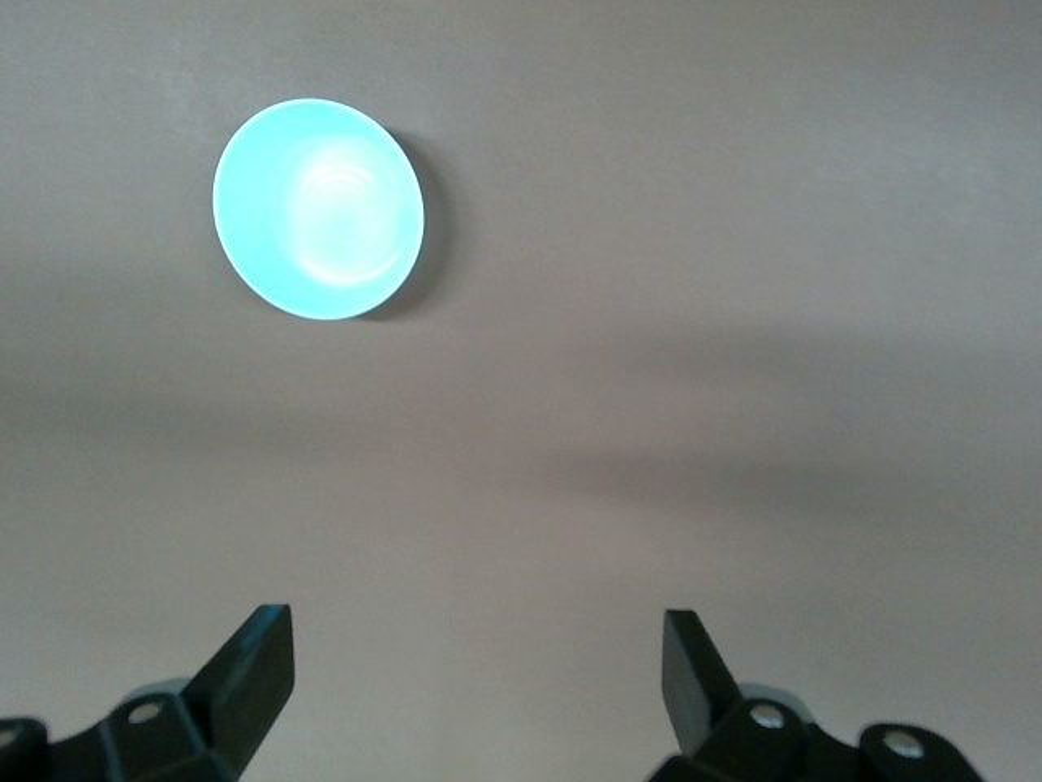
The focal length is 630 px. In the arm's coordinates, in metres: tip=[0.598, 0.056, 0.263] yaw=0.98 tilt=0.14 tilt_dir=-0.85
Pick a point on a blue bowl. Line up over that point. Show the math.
Blue bowl: pixel (316, 188)
Going straight down, the gripper lands at: (519, 381)
Gap right in the picture ≈ -0.122 m
Gap up in the picture ≈ 0.126 m
Picture right, in the arm's axes = (cos(yaw), sin(yaw)) = (cos(0.98), sin(0.98)) = (0.557, 0.830)
Picture up, in the arm's axes = (-sin(yaw), cos(yaw)) = (-0.830, 0.557)
Move = gap right × picture right + gap up × picture up = -0.122 × (0.557, 0.830) + 0.126 × (-0.830, 0.557) = (-0.173, -0.031) m
Target = tip + move = (0.598, 0.056) + (-0.173, -0.031) = (0.425, 0.025) m
Distance to move = √((-0.173)² + (-0.031)²) = 0.176 m
Already lined up (within 0.02 m)? 0.176 ≥ 0.02, so no
